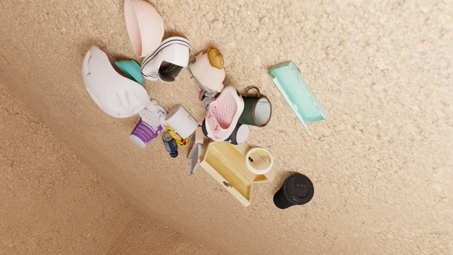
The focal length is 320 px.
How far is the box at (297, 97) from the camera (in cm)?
80.5
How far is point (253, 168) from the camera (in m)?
1.103
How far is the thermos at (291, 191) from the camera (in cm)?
118.6
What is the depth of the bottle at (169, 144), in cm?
149.2
